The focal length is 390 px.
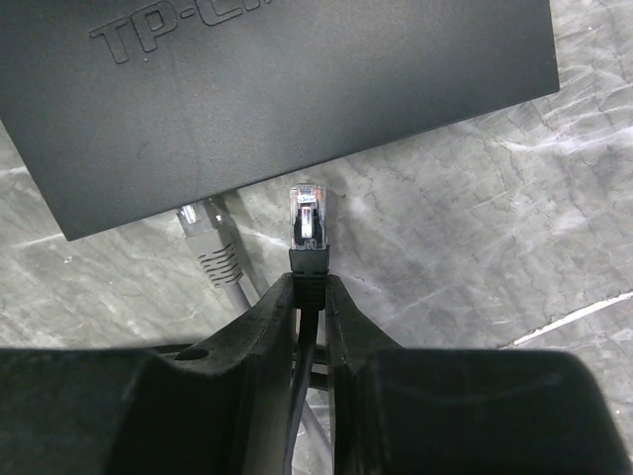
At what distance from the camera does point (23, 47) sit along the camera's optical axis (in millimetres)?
111

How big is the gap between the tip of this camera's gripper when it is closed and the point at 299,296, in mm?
14

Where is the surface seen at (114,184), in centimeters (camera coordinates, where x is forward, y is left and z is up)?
(12.2, 6.6, 1.6)

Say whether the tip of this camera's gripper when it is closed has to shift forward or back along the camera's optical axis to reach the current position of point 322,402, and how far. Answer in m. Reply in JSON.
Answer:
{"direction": "forward", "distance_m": 0.026}

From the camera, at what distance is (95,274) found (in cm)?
16.6

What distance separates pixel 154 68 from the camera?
10.9 centimetres

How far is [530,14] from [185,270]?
5.67 inches

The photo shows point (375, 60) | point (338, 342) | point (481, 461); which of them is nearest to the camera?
point (481, 461)

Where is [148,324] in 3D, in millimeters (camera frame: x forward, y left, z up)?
(171, 78, -39)

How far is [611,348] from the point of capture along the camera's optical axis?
151mm

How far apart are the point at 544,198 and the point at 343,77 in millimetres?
83

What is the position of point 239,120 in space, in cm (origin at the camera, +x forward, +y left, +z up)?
(11.2, 2.4, 3.3)

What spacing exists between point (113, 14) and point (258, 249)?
0.288 feet

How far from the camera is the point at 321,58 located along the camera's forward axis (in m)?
0.104

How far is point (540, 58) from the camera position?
0.098 metres

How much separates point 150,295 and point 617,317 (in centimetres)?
18.7

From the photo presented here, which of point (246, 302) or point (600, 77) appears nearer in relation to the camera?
point (600, 77)

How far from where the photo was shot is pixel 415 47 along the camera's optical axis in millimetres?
101

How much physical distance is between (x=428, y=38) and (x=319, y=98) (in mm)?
32

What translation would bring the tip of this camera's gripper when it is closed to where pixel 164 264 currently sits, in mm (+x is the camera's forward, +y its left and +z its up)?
(11, 60, 6)

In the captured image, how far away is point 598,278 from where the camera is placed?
0.142 meters

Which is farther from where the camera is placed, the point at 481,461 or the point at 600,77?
the point at 600,77

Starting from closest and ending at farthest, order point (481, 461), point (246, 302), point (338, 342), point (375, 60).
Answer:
point (481, 461) < point (338, 342) < point (375, 60) < point (246, 302)

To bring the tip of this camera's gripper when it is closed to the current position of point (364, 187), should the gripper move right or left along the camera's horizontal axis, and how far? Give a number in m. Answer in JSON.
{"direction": "right", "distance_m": 0.020}

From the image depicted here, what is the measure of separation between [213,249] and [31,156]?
0.063 meters

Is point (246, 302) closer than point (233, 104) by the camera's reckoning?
No

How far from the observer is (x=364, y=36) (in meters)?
0.102
